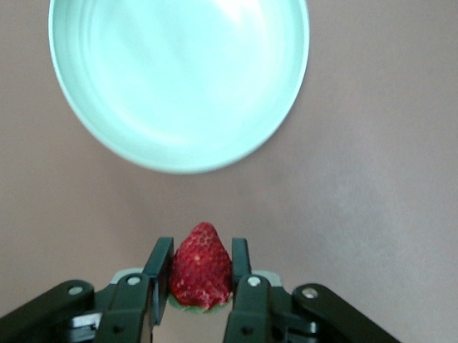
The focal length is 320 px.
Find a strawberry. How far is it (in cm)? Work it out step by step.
Location: (201, 266)
Edge pixels: (200, 223), (200, 306)
Apparent size = 306 - 223 = 83 px
Real size ~ 3.6 cm
Depth = focal length * real size / apparent size = 320 * 3.6 / 83 = 13.9 cm
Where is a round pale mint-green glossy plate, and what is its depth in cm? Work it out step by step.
Location: (179, 40)
Edge pixels: (52, 58), (307, 58)
Apparent size = 307 - 52 = 255 px
Real size ~ 19.5 cm
Depth = focal length * real size / apparent size = 320 * 19.5 / 255 = 24.5 cm
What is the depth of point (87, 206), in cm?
32.1
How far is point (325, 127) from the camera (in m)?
0.268
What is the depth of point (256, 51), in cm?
24.8
